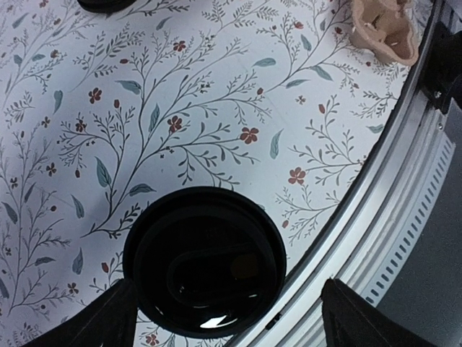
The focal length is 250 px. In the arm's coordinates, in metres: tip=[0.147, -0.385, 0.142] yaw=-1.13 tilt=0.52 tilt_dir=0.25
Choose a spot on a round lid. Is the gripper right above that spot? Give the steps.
Round lid: at (204, 253)
Spot straight below the gripper: (225, 279)
Offset right in the picture ~ -0.010 m
Offset up in the picture ~ 0.015 m
Picture right, in the arm's axes = (cos(yaw), sin(yaw)) = (cos(-1.13), sin(-1.13)) = (0.427, -0.904)
Picture up, in the arm's axes = (-sin(yaw), cos(yaw)) = (0.904, 0.427)
Move = offset right * picture right + offset up * picture up = -0.010 * (0.427, -0.904) + 0.015 * (0.904, 0.427) = (0.009, 0.015) m
Target = tip + move = (0.147, -0.385) + (0.009, 0.015) = (0.156, -0.370) m
Length of the move = sqrt(0.009**2 + 0.015**2) = 0.017 m
Lined up (within 0.02 m)? 0.017 < 0.02, so yes
